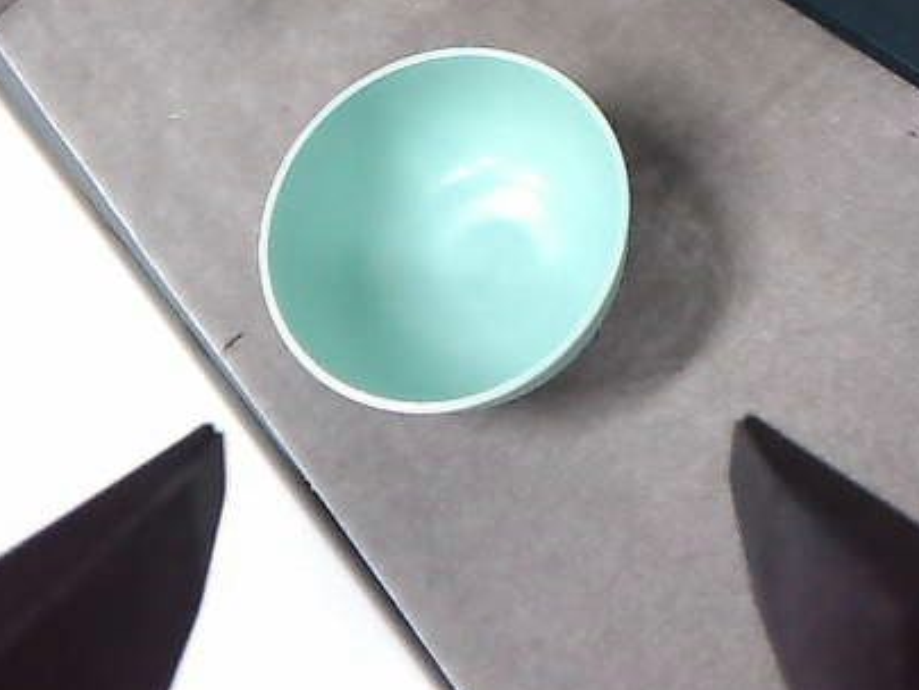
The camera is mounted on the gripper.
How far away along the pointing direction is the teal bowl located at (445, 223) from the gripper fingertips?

237 millimeters

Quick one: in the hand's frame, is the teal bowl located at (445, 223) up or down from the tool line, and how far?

Down 66 millimeters

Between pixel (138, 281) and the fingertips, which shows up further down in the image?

The fingertips

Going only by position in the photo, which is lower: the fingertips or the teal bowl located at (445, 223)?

The fingertips

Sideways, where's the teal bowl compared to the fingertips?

Left 11 millimeters

